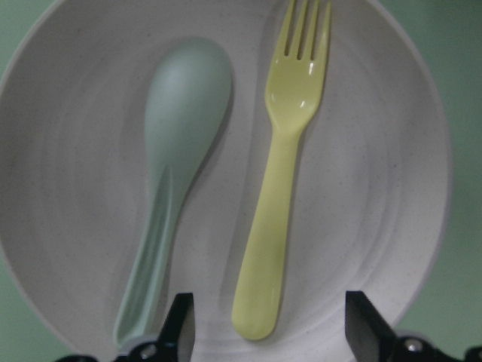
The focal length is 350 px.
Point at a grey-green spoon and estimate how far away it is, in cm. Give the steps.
Position in the image: (190, 92)
Endpoints: (138, 336), (201, 38)
Span in the image = √((201 − 138)² + (336 − 38)²) = 305 px
True span ≈ 14.5 cm
Depth = focal length × true span / span in the image = 350 × 14.5 / 305 = 16.6 cm
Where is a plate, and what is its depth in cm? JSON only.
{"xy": [370, 197], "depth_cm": 17.2}
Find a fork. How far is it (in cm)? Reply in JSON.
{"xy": [294, 92], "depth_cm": 16.1}
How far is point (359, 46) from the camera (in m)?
0.154
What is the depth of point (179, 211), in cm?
17.4
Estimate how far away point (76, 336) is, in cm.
16.2
